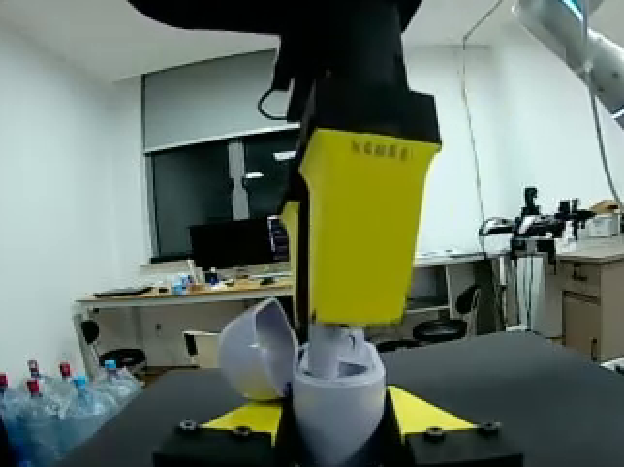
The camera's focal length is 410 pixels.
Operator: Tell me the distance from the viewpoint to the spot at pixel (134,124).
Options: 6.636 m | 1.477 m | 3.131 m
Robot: 3.131 m
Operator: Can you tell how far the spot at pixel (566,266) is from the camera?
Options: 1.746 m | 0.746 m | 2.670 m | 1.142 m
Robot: 1.746 m
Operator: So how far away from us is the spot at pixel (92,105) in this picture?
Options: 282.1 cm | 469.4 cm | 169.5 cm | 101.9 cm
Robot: 282.1 cm
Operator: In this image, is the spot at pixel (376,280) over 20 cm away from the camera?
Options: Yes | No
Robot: No
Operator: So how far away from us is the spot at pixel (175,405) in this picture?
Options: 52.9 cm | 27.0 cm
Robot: 52.9 cm
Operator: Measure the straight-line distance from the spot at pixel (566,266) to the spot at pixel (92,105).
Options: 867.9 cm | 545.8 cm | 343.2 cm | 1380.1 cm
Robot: 343.2 cm
